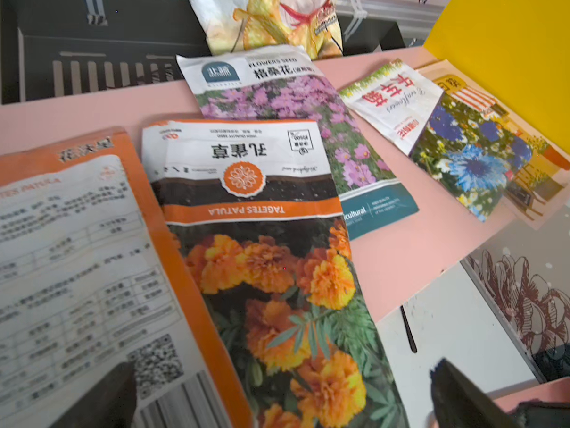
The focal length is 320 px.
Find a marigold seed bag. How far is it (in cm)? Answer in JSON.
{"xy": [244, 189], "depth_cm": 17.5}
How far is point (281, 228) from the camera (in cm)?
16.5
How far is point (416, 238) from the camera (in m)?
0.201
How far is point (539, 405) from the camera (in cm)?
16.0
